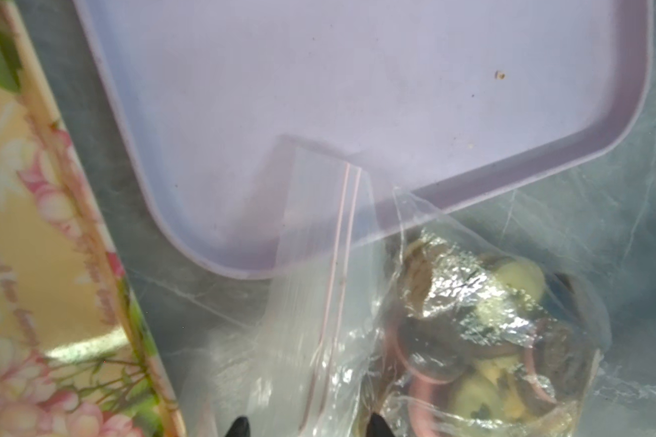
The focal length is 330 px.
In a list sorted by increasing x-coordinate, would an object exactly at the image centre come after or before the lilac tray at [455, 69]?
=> Before
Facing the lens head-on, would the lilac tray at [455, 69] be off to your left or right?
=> Left
